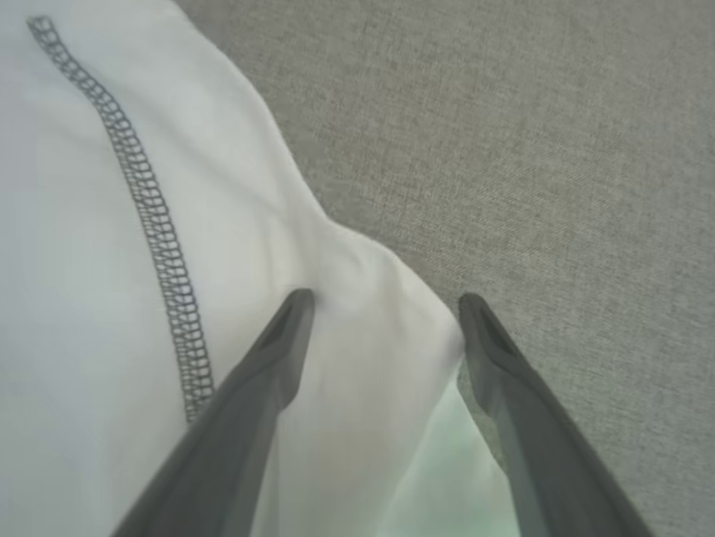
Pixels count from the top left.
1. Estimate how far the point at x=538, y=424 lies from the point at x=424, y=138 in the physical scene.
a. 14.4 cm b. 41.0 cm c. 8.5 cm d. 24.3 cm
c
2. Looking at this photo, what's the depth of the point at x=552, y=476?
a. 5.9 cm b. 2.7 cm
a
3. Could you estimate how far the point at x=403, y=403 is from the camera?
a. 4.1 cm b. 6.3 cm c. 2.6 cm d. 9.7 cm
d
